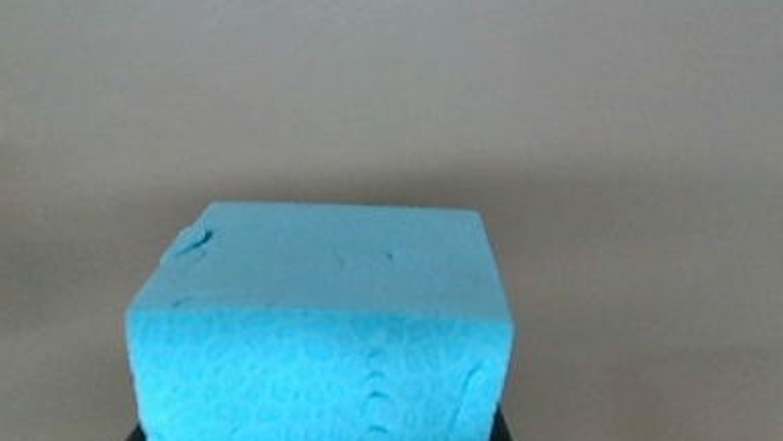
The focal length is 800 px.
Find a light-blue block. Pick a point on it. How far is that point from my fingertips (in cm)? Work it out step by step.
Where the fingertips would meet: at (329, 416), depth ≈ 16.4 cm
Light-blue block: at (320, 347), depth ≈ 11.6 cm
Ahead = object depth - fingertip depth = 11.6 - 16.4 = -4.8 cm
Right of the fingertips ≈ 0.2 cm
Down from the fingertips ≈ -2.8 cm
Total distance = √(ahead² + right² + down²) = √((-4.8)² + 0.2² + (-2.8)²) = 5.6 cm
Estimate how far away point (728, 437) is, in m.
0.29
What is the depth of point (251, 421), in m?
0.12
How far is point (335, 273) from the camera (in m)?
0.13
